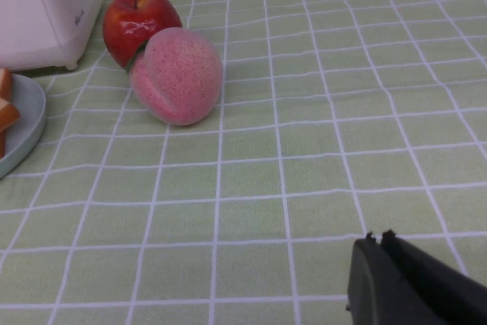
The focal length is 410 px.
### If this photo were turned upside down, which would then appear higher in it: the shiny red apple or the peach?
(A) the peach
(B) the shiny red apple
(A) the peach

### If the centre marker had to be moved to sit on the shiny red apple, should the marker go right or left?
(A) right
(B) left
(B) left

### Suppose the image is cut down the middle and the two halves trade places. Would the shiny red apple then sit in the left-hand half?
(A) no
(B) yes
(A) no

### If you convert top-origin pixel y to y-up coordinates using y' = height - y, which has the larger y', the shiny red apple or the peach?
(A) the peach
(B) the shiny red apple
(B) the shiny red apple

